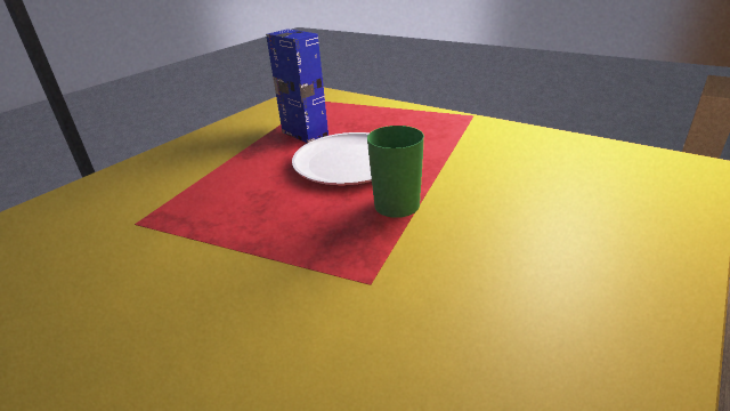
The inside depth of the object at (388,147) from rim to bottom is 8.5 centimeters.
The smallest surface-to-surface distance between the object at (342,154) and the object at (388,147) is 2.7 centimeters.
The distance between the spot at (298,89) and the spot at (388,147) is 22.1 centimeters.
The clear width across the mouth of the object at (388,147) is 6.3 centimeters.
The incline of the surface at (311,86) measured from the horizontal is 90°.
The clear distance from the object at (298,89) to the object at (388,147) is 20.7 centimeters.
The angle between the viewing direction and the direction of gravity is 58°.
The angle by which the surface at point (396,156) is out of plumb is 2°.
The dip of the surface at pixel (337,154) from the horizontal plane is 0°.
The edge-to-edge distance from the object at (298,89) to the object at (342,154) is 1.8 centimeters.
